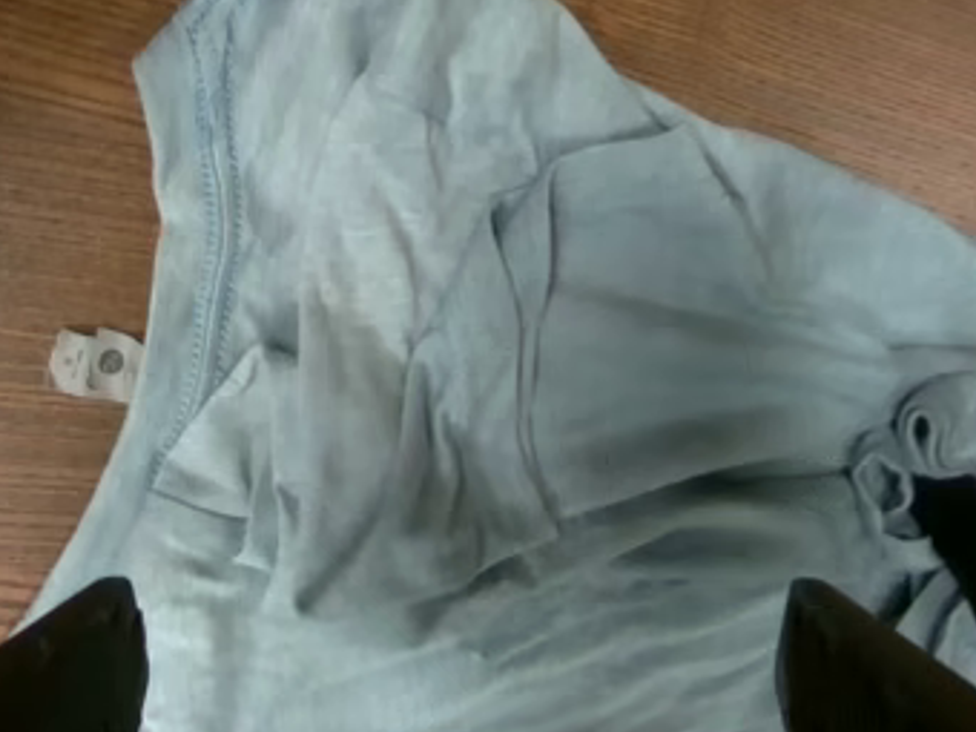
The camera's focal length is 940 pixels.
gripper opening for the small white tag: 2 cm
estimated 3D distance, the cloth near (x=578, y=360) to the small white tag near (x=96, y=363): 13 cm
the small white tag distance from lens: 24 cm
